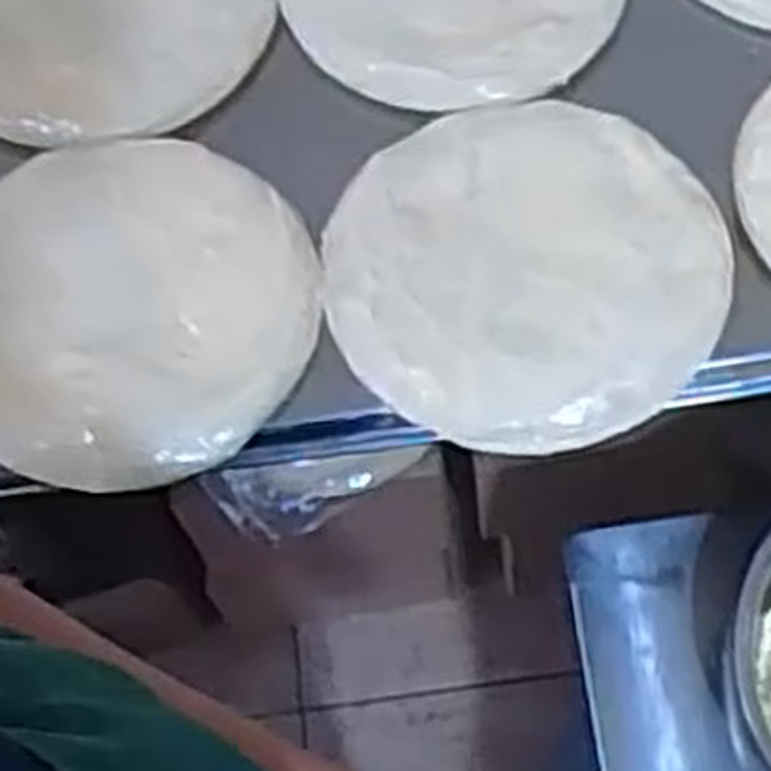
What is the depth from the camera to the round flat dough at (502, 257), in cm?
75.3
